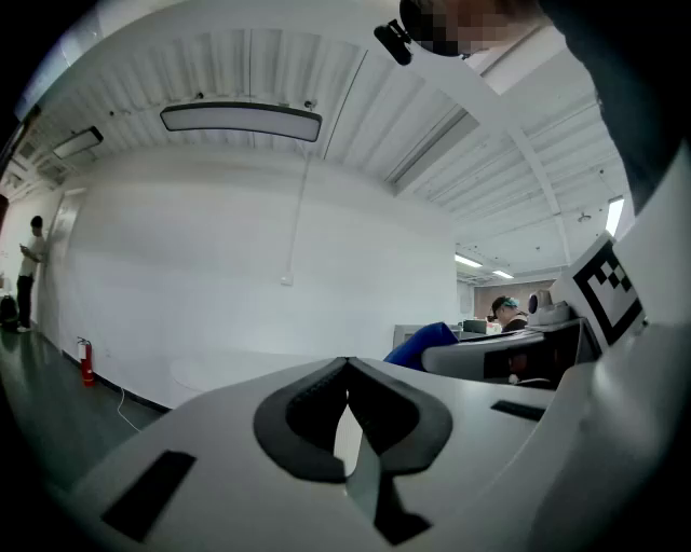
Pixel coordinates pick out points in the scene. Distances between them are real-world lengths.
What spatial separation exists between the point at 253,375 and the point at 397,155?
7.399 ft

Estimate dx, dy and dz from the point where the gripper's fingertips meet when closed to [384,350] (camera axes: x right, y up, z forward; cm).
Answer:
(36.3, -61.4, 125.1)

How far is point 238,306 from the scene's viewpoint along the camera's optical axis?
1.076 meters

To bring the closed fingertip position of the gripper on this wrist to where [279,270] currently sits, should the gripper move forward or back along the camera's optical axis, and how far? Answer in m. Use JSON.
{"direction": "forward", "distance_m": 1.090}

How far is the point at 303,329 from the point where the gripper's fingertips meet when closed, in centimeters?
118.3

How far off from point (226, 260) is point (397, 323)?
1.549m

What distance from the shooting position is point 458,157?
1095 mm

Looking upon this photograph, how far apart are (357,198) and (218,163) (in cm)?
139.5

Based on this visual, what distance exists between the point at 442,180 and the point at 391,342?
5.667 ft

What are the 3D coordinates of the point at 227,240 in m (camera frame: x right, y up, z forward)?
(-0.908, 0.281, 1.102)

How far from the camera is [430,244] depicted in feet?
5.554

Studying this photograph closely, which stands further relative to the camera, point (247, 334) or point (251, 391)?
point (247, 334)

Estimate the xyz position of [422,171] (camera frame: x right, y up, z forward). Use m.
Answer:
(0.713, 0.947, 1.231)

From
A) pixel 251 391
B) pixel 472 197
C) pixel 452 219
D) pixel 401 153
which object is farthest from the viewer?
pixel 452 219

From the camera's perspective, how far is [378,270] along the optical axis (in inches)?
56.94

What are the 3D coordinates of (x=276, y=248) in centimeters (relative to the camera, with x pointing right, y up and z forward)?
(-52.1, 22.3, 121.4)

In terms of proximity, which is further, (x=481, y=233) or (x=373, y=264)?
(x=481, y=233)

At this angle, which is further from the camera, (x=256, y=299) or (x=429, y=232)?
(x=429, y=232)

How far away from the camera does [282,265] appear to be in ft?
3.972

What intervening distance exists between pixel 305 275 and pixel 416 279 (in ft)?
3.552

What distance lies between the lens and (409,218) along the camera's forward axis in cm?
164.8

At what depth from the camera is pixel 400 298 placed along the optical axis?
147.6 cm

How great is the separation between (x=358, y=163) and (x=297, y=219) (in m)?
0.870

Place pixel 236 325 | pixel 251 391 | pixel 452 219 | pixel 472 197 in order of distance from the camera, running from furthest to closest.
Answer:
1. pixel 452 219
2. pixel 472 197
3. pixel 236 325
4. pixel 251 391

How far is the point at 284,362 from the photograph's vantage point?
43.98 inches

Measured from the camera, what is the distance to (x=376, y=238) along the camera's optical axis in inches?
58.35

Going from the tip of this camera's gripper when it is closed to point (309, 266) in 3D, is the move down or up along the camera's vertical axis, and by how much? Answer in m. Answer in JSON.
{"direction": "up", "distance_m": 0.132}
